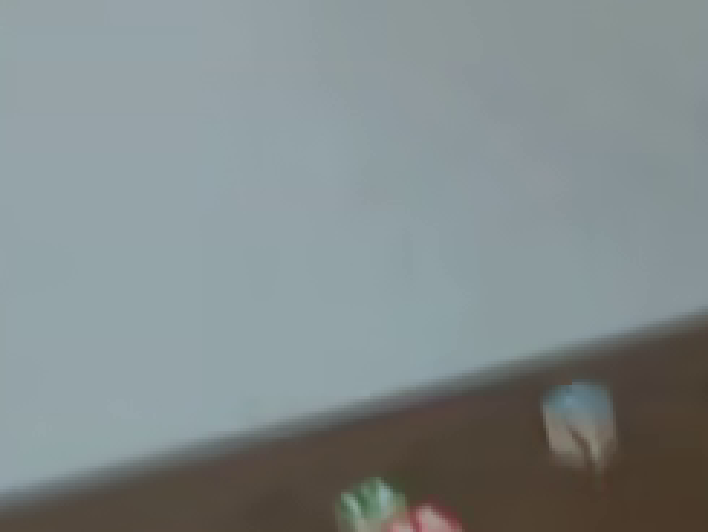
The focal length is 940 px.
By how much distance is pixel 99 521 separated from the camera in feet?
1.951

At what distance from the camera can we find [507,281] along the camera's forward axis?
2.165 ft

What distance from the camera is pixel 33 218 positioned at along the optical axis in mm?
611

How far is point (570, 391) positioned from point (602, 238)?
0.500 feet

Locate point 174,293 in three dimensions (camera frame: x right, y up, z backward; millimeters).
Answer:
(-119, -17, -635)

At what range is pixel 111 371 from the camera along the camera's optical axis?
2.118 feet

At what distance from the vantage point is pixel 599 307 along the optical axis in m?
0.674

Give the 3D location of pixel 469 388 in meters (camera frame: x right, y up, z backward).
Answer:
(0.080, -0.084, -0.652)

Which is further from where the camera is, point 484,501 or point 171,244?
point 171,244

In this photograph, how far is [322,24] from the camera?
59.7 centimetres

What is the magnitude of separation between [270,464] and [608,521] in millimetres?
230

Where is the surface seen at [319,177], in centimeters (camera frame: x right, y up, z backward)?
(-2.2, 5.9, -62.4)

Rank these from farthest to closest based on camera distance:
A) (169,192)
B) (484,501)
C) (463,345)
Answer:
(463,345)
(169,192)
(484,501)

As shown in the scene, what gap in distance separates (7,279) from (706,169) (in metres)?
0.482

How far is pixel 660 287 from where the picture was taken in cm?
67.5

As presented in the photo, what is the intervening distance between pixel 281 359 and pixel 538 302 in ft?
0.608

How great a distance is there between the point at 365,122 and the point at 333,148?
0.027 meters

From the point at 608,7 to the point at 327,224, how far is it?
238mm

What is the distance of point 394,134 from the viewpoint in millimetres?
622

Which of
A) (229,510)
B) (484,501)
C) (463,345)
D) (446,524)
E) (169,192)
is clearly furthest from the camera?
(463,345)

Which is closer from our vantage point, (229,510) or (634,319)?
(229,510)

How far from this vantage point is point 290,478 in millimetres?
592

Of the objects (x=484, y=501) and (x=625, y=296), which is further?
(x=625, y=296)
